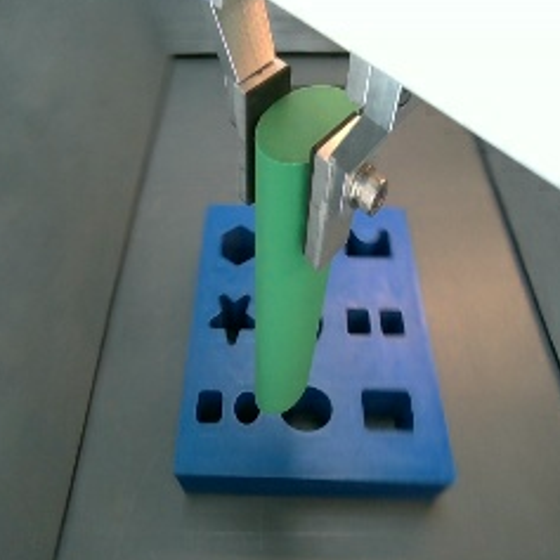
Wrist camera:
pixel (72, 343) depth from viewpoint: 371 millimeters
camera-to-pixel (121, 114) distance: 519 millimeters
nearer to lens (pixel (506, 478) / pixel (440, 469)): pixel (440, 469)
nearer the camera, pixel (187, 206) or pixel (270, 528): pixel (270, 528)
